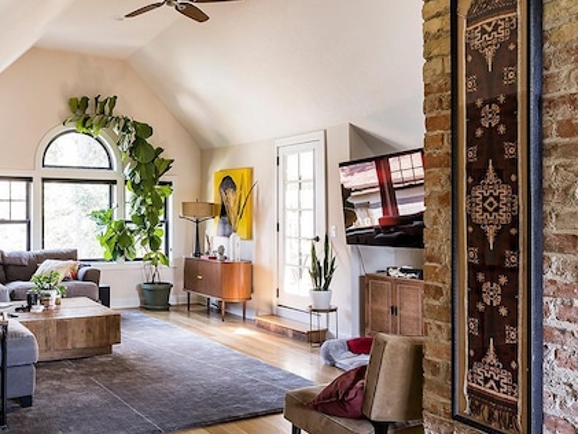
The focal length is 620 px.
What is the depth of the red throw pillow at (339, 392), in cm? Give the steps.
Edges: (311, 401), (363, 401)
Actual size ≈ 24.7 cm
Size in pixels = 363 - 311 = 52 px
Distance from the camera = focal length · actual size / size in pixels = 620 · 24.7 / 52 = 294.5 cm
